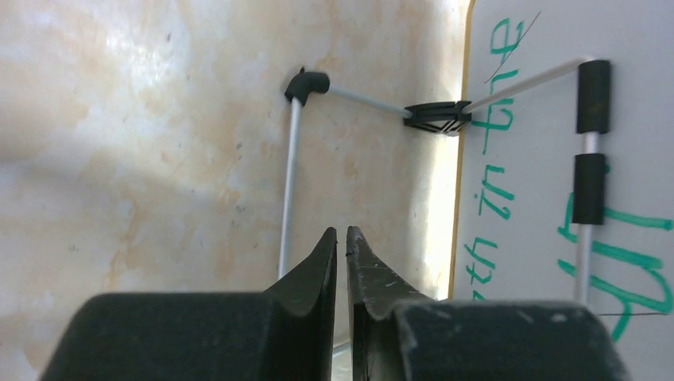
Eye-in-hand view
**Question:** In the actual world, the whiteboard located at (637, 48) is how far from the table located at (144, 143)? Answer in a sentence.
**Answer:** Going straight from the whiteboard located at (637, 48) to the table located at (144, 143) covers 0.192 metres.

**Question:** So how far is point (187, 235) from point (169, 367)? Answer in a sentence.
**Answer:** From point (187, 235) to point (169, 367) it is 0.122 metres.

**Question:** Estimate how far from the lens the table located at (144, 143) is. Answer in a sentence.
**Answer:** Looking through the camera, the table located at (144, 143) is about 0.127 metres away.

